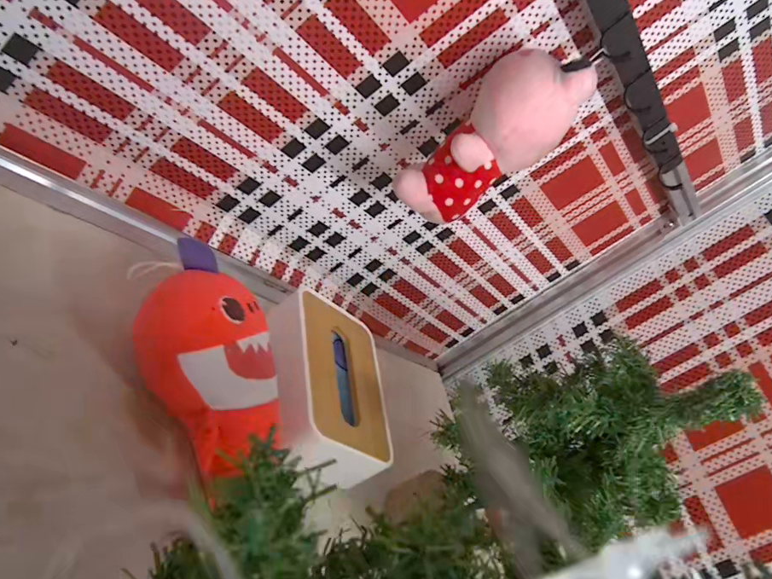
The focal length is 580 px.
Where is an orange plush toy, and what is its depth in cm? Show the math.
Position in the image: (204, 357)
Edges: (152, 392), (265, 320)
Size in the image = √((265 - 152)² + (392 - 320)²) = 134 px
True size ≈ 9.9 cm
Distance from the camera = focal length · true size / size in the image = 580 · 9.9 / 134 = 42.9 cm
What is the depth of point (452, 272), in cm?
85.2
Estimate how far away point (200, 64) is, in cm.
49.5
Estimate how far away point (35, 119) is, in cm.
49.4
